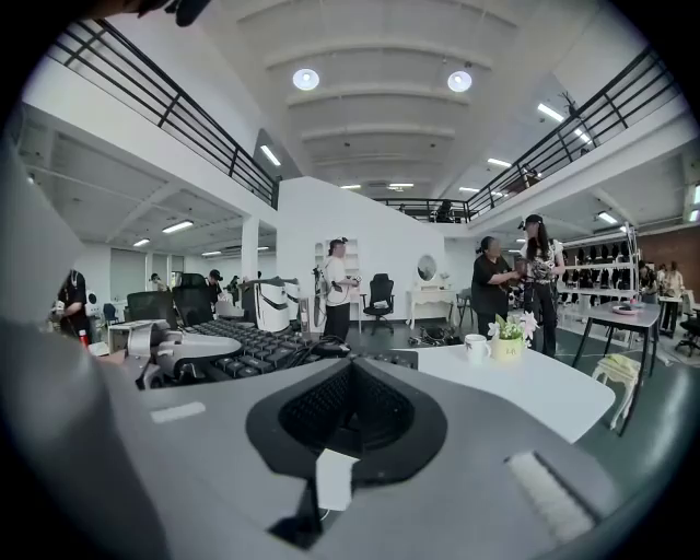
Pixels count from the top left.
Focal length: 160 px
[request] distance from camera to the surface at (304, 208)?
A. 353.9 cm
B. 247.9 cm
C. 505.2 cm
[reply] A
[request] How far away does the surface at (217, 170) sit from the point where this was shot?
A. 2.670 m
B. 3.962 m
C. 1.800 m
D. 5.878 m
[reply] C
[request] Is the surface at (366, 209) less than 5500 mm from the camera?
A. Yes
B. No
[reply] A
